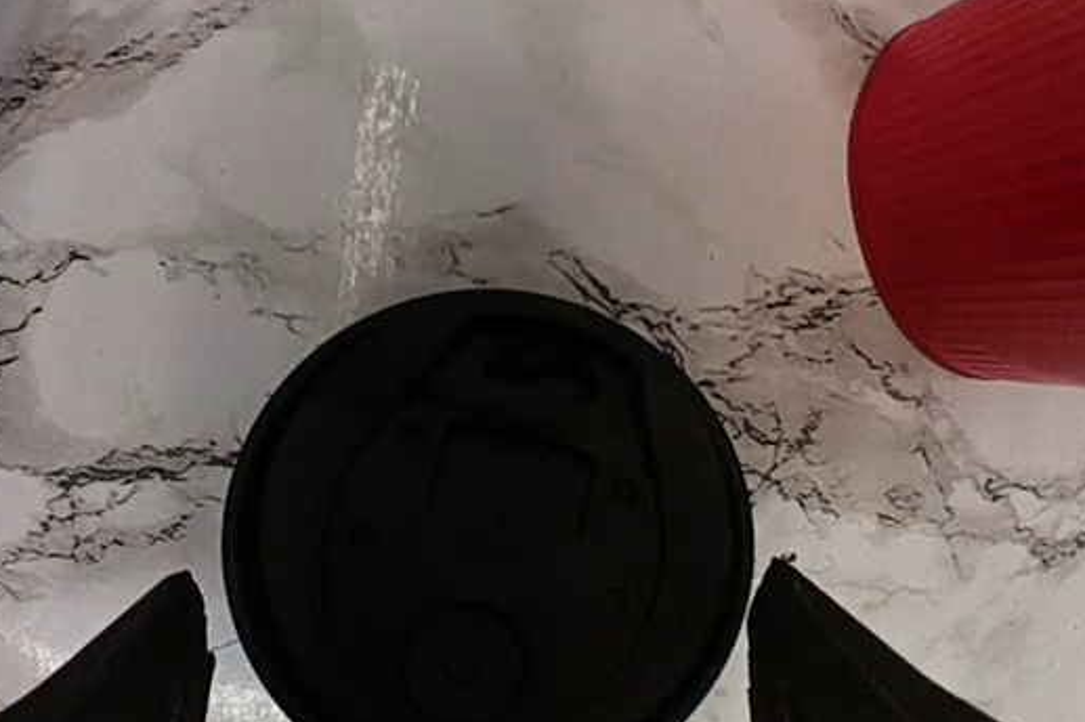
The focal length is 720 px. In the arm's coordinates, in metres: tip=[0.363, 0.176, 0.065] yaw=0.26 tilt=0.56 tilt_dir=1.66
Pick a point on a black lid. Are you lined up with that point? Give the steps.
Black lid: pixel (485, 521)
Where the gripper would land: (479, 620)
Gap right in the picture ≈ 0.001 m
Gap up in the picture ≈ 0.013 m
Picture right, in the arm's axes = (cos(yaw), sin(yaw)) = (cos(0.26), sin(0.26)) = (0.966, 0.257)
Picture up, in the arm's axes = (-sin(yaw), cos(yaw)) = (-0.257, 0.966)
Move = gap right × picture right + gap up × picture up = 0.001 × (0.966, 0.257) + 0.013 × (-0.257, 0.966) = (-0.002, 0.013) m
Goal = tip + move = (0.363, 0.176) + (-0.002, 0.013) = (0.361, 0.189) m
Length of the move = √((-0.002)² + 0.013²) = 0.013 m
Lined up (within 0.02 m)? 0.013 < 0.02, so yes
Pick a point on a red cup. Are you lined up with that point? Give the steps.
Red cup: pixel (1004, 145)
Where the gripper would land: (479, 620)
Gap right in the picture ≈ 0.105 m
Gap up in the picture ≈ 0.073 m
Picture right, in the arm's axes = (cos(yaw), sin(yaw)) = (cos(0.26), sin(0.26)) = (0.966, 0.257)
Picture up, in the arm's axes = (-sin(yaw), cos(yaw)) = (-0.257, 0.966)
Move = gap right × picture right + gap up × picture up = 0.105 × (0.966, 0.257) + 0.073 × (-0.257, 0.966) = (0.083, 0.098) m
Goal = tip + move = (0.363, 0.176) + (0.083, 0.098) = (0.446, 0.274) m
Length of the move = √(0.083² + 0.098²) = 0.128 m
Lined up (within 0.02 m)? 0.128 ≥ 0.02, so no
